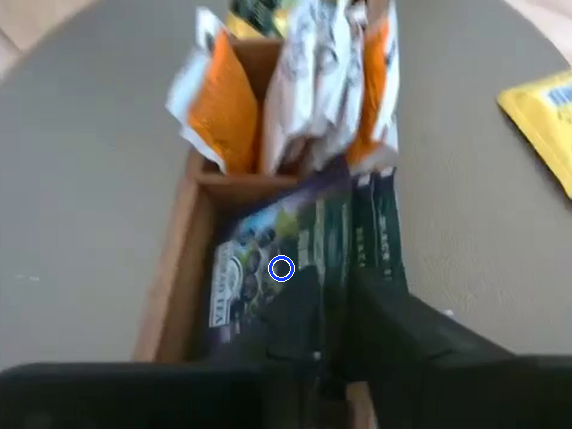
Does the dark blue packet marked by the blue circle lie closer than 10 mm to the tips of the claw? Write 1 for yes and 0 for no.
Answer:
0
